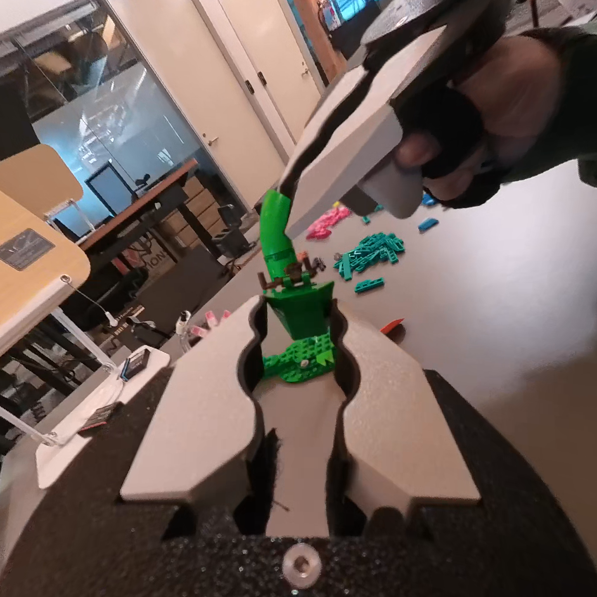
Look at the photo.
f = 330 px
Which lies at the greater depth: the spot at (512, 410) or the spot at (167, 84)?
spot at (167, 84)
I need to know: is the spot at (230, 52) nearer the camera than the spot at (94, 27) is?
No.
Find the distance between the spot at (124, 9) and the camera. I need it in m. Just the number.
3.68
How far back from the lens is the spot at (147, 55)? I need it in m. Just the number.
3.79
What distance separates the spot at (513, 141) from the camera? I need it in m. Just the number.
0.19
